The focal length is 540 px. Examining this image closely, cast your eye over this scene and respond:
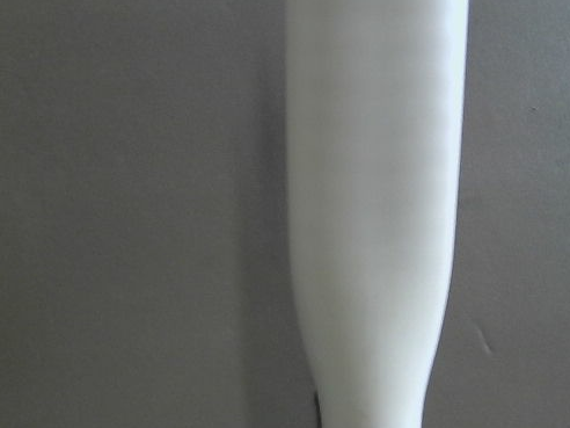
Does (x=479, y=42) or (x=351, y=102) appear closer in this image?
(x=351, y=102)

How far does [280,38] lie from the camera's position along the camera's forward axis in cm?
24.3

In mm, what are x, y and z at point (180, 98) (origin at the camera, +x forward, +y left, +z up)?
(243, 47, 52)

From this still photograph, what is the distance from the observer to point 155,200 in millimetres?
246

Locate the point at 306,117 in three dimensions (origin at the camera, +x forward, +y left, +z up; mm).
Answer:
(117, -5, 21)

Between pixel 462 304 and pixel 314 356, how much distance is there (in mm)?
154

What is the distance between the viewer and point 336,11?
11.3 cm

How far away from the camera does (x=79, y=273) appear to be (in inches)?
9.70

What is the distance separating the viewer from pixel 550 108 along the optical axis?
24.7 centimetres

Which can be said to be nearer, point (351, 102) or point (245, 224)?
point (351, 102)

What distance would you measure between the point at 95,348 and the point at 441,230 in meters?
0.189

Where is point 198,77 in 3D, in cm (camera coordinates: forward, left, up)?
(24.3, 3.8, 6.1)

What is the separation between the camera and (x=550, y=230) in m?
0.250

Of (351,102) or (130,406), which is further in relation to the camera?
(130,406)

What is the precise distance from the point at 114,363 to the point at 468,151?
0.191 m

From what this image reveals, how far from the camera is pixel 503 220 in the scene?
25.0 cm

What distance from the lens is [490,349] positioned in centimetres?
25.3

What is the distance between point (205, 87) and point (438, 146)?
152 mm

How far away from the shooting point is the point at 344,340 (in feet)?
0.372

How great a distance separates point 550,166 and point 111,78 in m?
0.206

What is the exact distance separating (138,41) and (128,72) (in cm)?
1.4
